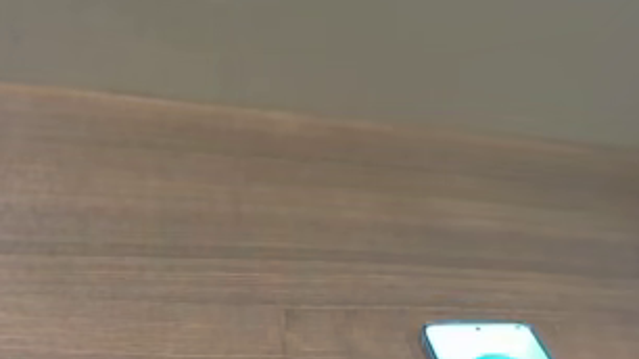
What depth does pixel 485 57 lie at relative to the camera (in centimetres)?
64.0

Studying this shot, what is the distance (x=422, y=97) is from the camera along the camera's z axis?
0.65 meters

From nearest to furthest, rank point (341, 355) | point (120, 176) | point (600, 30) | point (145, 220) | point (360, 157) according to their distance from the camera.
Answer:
point (341, 355)
point (145, 220)
point (120, 176)
point (360, 157)
point (600, 30)

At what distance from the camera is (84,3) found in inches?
22.29

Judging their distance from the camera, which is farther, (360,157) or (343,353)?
(360,157)

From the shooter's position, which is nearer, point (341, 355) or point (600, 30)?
point (341, 355)

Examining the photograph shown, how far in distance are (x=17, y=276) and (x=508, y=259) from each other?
0.32 meters

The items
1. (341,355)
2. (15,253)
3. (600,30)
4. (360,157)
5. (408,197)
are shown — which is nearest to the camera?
(341,355)

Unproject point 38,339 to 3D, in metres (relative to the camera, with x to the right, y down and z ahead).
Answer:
(-0.140, 0.080, 0.335)

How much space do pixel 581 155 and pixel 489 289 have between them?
0.29 meters

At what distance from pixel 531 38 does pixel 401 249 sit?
0.937 ft

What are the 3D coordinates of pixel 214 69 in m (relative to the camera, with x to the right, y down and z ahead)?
(-0.094, -0.098, 0.610)

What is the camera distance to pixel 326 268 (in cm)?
43.1

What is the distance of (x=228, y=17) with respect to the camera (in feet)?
1.93

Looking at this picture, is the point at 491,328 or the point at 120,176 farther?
the point at 120,176

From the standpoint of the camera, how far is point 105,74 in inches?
23.53

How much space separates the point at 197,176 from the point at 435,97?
262 mm

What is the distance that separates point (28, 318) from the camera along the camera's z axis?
0.35 m

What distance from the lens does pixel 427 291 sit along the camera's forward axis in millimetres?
429

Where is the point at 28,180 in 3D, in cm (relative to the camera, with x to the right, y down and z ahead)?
(-19.7, 0.1, 45.9)

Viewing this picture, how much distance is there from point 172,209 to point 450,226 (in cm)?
20.2

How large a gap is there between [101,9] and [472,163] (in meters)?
0.35

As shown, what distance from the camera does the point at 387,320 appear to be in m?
0.40
